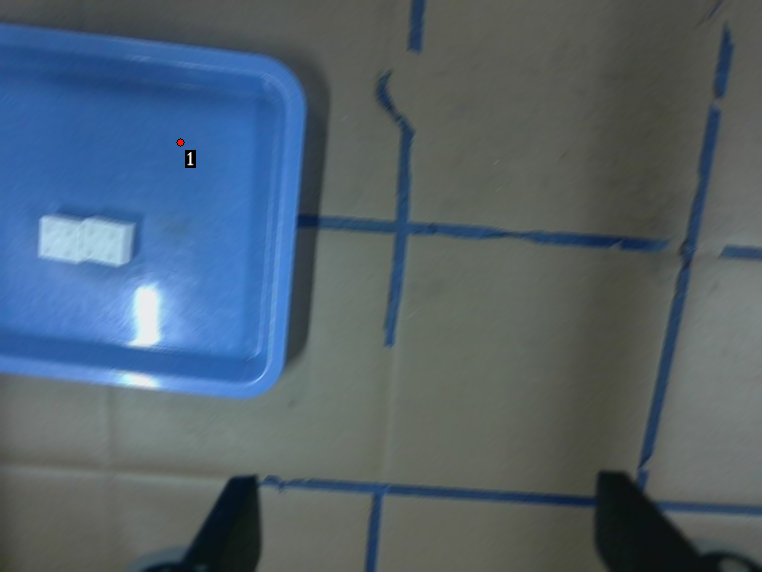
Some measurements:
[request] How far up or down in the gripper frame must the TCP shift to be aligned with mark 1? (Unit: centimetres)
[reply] up by 14.6
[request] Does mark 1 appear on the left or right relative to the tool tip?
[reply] left
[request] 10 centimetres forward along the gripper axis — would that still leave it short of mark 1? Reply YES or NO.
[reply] YES.
